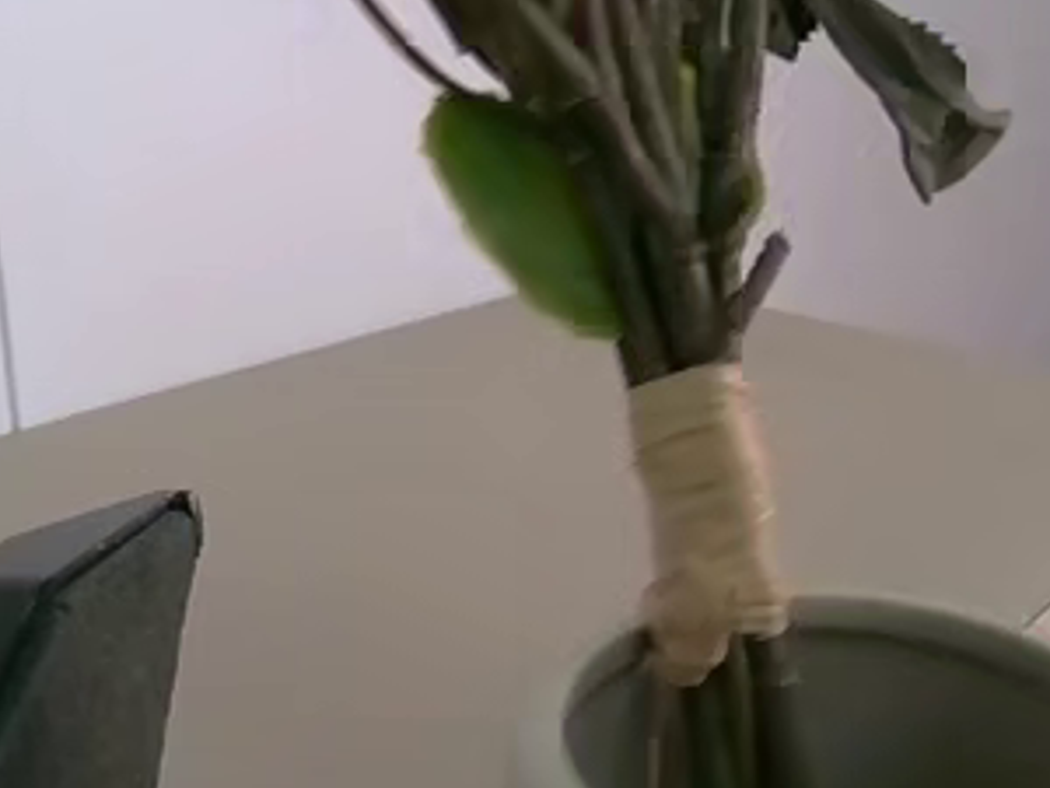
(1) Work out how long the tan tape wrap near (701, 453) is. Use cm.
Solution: Approximately 2.7 cm.
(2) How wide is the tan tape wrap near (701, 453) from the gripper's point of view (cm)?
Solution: Around 1.1 cm, I'd say.
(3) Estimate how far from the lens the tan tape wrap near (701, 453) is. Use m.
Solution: 0.129 m, roughly.
